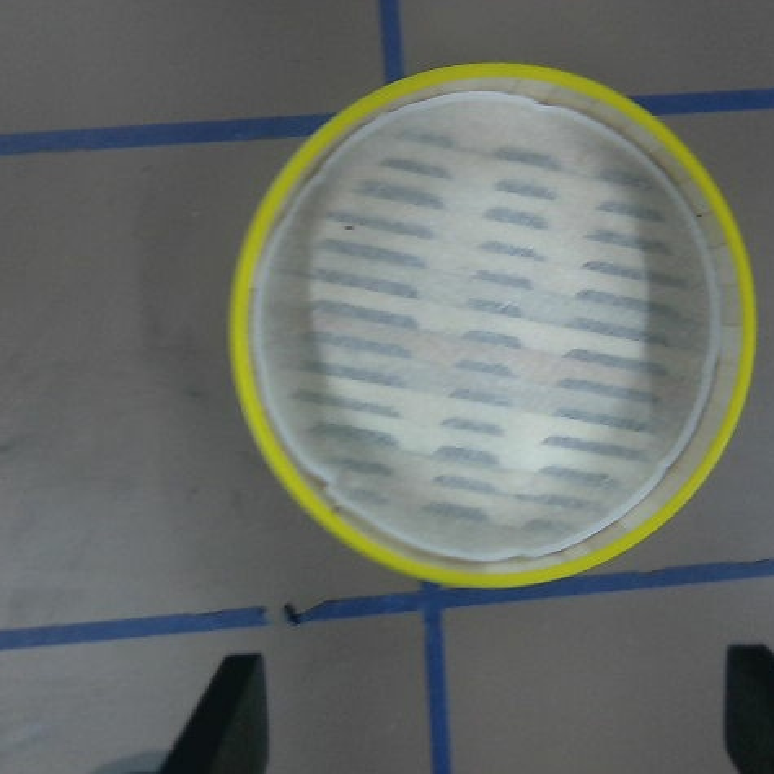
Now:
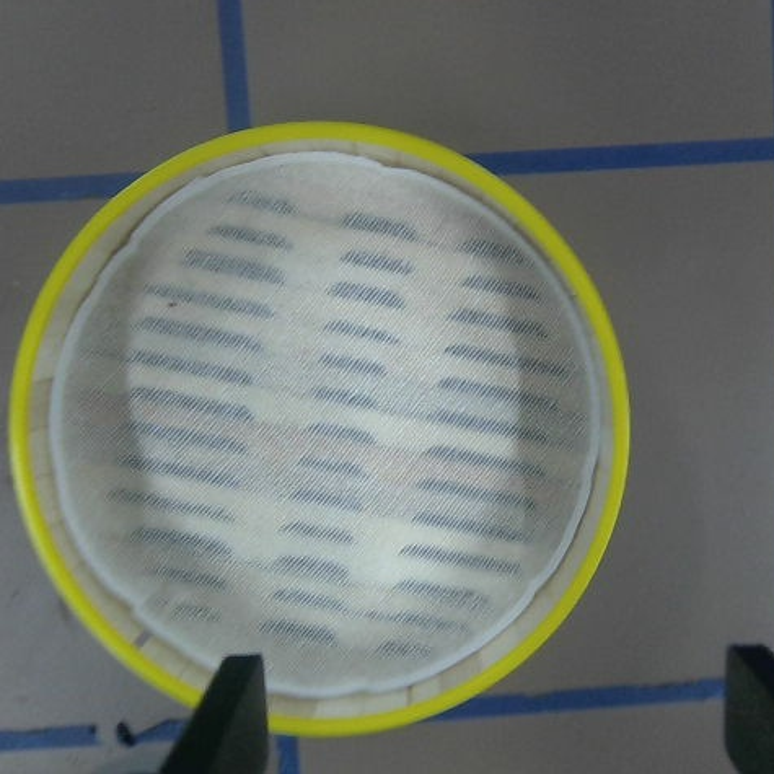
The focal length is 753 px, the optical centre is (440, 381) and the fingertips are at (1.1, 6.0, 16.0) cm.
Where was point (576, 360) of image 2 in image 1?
[697, 273]
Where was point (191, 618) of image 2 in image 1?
[366, 500]
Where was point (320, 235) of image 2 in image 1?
[476, 166]
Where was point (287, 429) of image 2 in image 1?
[448, 336]
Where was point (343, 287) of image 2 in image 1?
[496, 212]
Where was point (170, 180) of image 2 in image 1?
[362, 115]
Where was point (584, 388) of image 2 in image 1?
[703, 297]
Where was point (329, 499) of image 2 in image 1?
[483, 397]
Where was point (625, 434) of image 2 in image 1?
[751, 329]
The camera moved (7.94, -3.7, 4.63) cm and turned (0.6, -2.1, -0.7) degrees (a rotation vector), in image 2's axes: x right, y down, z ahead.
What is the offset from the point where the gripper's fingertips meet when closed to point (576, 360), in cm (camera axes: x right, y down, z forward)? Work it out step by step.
In image 1: (697, 273)
Lens distortion: small
Corrected for the turn = (697, 273) rotated by (-0.6, 2.1, 0.7) degrees = (729, 283)
Shift in x = 729 - 576 = 153 px
Pixels from centre = 729 - 440 = 289 px
Depth = (focal length * move right - pixels from centre * move ahead) / shift = (753 * 7.94 - 289 * 4.63) / 153 = (5978.82 - 1338.07) / 153 = 4640.75 / 153 = 30.3 cm
Right of the camera = (x - centre x) * depth / focal length = (576 - 440) * 30.3 / 753 = 5.5 cm
Down from the camera = (y - centre y) * depth / focal length = (360 - 381) * 30.3 / 753 = -0.8 cm
From the fingertips = (right, down, depth) - fingertips = (5.5, -0.8, 30.3) - (1.1, 6.0, 16.0) = (4.4, -6.8, 14.3) cm
Would the fingertips close on that exact spot? no
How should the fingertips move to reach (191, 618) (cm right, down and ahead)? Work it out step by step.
In image 1: (366, 500)
Lens distortion: small
Corrected for the turn = (366, 500) rotated by (-0.6, 2.1, 0.7) degrees = (392, 507)
Shift in x = 392 - 191 = 201 px
Pixels from centre = 392 - 440 = -48 px
Depth = (focal length * move right - pixels from centre * move ahead) / shift = (753 * 7.94 - (-48) * 4.63) / 201 = (5978.82 - (-222.24)) / 201 = 6201.06 / 201 = 30.9 cm
Right of the camera = (x - centre x) * depth / focal length = (191 - 440) * 30.9 / 753 = -10.2 cm
Down from the camera = (y - centre y) * depth / focal length = (618 - 381) * 30.9 / 753 = 9.7 cm
From the fingertips = (right, down, depth) - fingertips = (-10.2, 9.7, 30.9) - (1.1, 6.0, 16.0) = (-11.3, 3.7, 14.9) cm
Would the fingertips close on that exact spot? no
